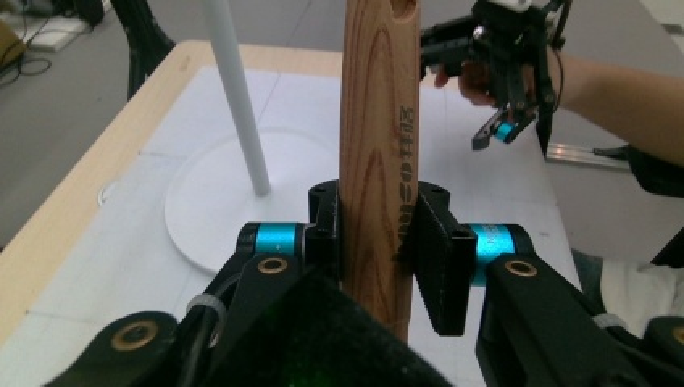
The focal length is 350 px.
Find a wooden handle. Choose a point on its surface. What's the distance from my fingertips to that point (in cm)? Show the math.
Where the fingertips would meet: at (372, 216), depth ≈ 11.4 cm
Wooden handle: at (381, 62), depth ≈ 8.8 cm
Ahead = object depth − fingertip depth = 8.8 − 11.4 = -2.6 cm
Right of the fingertips ≈ 0.0 cm
Down from the fingertips ≈ -4.1 cm
Distance = √(ahead² + right² + down²) = √((-2.6)² + 0.0² + (-4.1)²) = 4.9 cm
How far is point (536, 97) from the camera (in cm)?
29.3
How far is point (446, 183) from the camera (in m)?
0.410
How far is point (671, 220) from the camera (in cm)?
114.1
